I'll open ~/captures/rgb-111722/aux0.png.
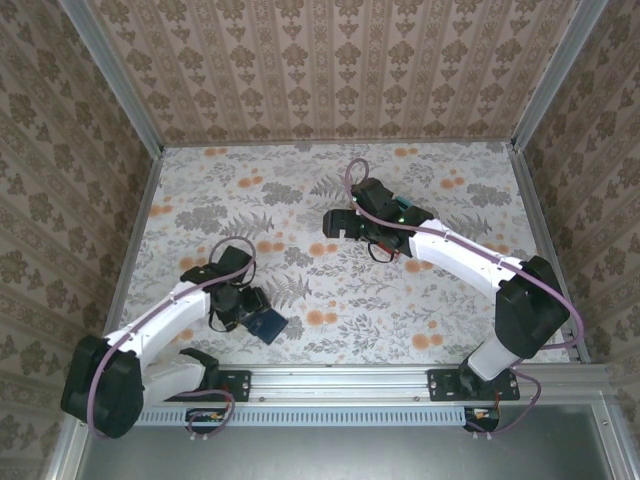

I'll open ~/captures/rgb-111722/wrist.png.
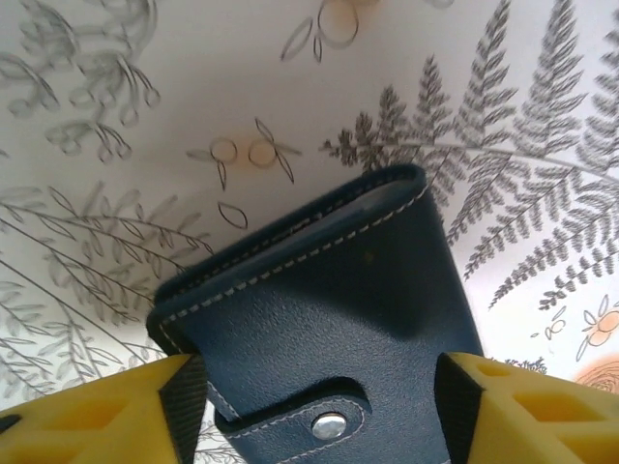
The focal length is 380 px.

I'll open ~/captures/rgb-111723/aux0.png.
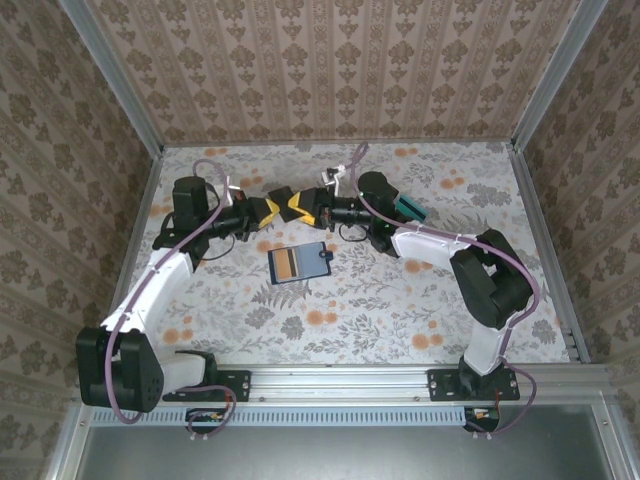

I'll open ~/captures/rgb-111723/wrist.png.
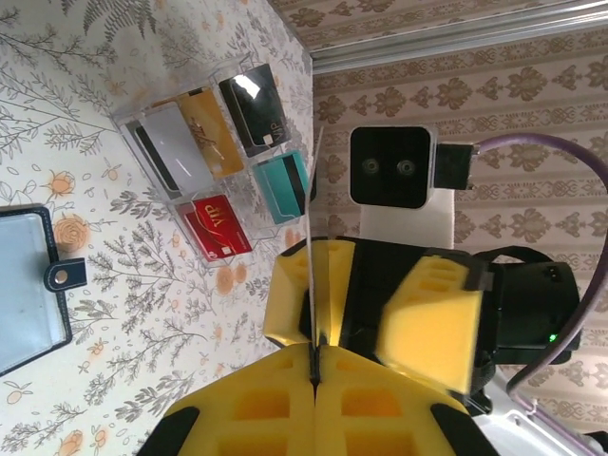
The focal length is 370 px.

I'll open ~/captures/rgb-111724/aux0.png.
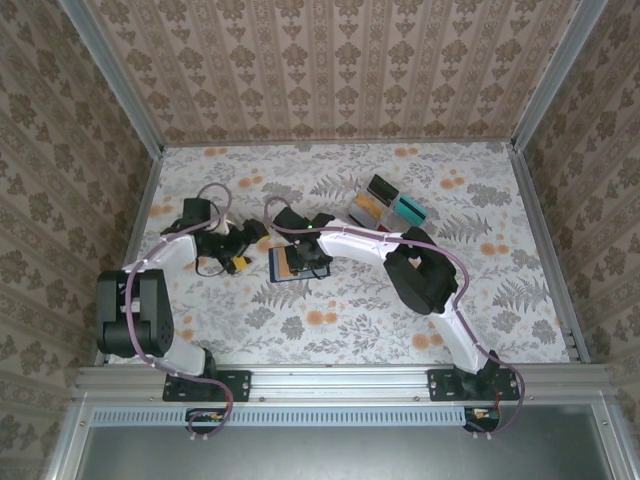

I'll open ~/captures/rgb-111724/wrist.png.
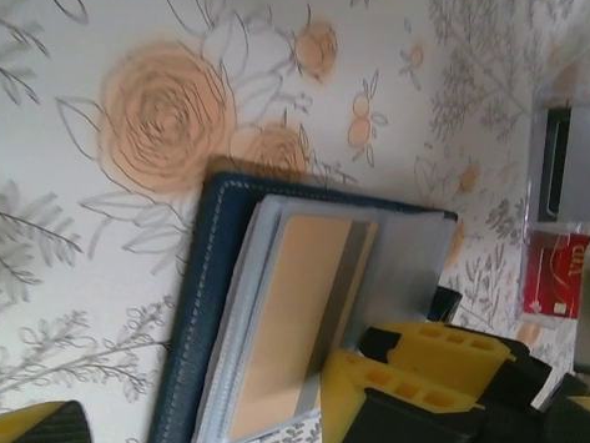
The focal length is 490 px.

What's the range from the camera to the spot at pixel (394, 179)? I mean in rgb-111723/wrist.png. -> Its depth is about 188mm.
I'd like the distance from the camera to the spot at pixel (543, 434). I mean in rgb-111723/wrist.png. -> It's about 310mm away.
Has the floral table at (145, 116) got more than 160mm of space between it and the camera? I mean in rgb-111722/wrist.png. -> no
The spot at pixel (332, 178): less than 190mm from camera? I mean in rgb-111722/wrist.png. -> yes
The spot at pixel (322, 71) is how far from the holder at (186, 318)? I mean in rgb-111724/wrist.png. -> Straight line: 92mm.
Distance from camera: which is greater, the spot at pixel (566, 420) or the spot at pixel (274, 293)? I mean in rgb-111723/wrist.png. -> The spot at pixel (566, 420), I'd say.
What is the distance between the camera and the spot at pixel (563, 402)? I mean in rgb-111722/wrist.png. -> Estimated at 67mm.
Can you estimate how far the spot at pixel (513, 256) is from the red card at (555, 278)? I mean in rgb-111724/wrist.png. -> Close to 46mm.
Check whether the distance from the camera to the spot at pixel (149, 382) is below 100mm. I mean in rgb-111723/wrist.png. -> no
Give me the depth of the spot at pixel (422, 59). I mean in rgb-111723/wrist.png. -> Roughly 799mm from the viewpoint.
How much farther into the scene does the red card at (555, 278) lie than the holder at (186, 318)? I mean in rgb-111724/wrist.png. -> The gap is 216mm.
